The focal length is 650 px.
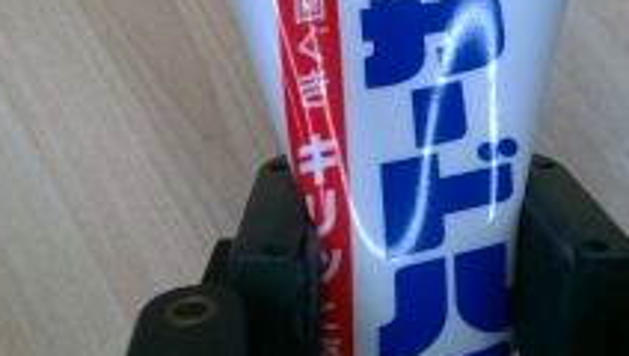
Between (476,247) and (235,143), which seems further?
(235,143)

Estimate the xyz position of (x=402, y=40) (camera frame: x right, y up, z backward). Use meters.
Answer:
(0.010, 0.016, -0.073)

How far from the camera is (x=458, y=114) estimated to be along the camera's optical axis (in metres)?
0.076

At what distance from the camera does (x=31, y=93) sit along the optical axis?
0.162 m

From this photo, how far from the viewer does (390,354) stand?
0.271 ft

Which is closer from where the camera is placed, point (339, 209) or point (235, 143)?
point (339, 209)

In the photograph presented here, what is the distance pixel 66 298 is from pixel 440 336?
102 millimetres

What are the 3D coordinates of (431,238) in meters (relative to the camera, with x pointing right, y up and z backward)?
(0.015, -0.007, -0.080)

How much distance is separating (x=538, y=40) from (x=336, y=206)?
0.103ft

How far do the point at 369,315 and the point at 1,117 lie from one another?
0.120 m

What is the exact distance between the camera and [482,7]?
0.072m

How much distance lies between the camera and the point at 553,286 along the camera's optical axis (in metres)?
0.074

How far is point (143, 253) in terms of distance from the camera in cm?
15.3

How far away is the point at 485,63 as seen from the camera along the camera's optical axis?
7.4cm

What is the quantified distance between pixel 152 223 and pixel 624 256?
110 mm

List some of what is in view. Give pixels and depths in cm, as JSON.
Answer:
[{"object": "toothpaste tube", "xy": [402, 96], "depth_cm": 7.5}]

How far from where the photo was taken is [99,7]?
0.163 metres
